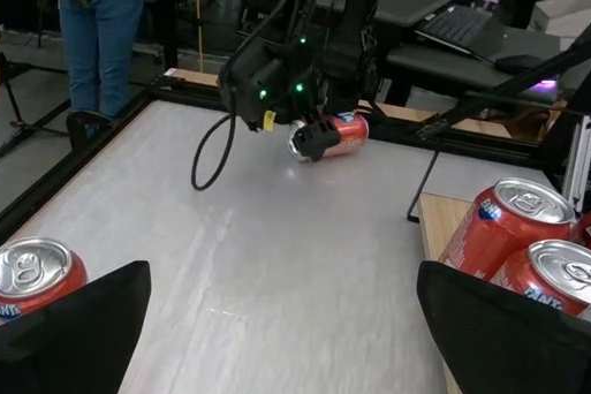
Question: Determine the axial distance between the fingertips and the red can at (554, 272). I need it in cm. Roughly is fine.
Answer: 10

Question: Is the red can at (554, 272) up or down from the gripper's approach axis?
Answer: down

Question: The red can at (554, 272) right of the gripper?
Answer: Yes

